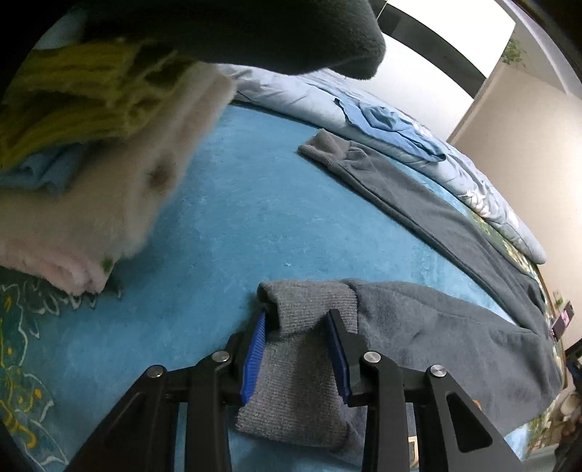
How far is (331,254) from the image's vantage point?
7.29 inches

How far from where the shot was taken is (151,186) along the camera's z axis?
0.091 m

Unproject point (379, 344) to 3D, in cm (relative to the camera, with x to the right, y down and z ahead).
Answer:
(6.1, 6.4, 14.3)

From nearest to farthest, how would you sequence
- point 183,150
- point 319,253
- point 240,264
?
point 183,150 < point 240,264 < point 319,253

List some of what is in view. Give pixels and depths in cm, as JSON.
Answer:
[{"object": "teal bedspread", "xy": [236, 218], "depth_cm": 17.3}, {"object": "pale blue quilt", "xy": [291, 94], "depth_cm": 32.2}, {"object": "grey trousers", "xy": [455, 345], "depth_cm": 16.7}]

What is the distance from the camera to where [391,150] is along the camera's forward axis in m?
0.396

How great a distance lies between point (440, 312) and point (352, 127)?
34.9 cm

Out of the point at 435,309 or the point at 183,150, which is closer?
the point at 183,150

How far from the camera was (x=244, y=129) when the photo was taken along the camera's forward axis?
0.273 metres

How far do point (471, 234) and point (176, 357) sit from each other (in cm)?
48.5

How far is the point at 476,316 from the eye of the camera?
0.660 feet

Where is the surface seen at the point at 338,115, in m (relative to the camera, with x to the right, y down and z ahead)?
(0.082, -0.261, 0.352)

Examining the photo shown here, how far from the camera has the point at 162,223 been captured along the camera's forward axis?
0.145m

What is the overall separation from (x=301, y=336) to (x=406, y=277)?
0.135 metres

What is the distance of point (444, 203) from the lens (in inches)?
13.59

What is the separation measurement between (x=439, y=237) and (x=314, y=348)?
26.0cm

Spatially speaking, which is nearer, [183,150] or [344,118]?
[183,150]

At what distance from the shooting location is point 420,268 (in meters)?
0.218
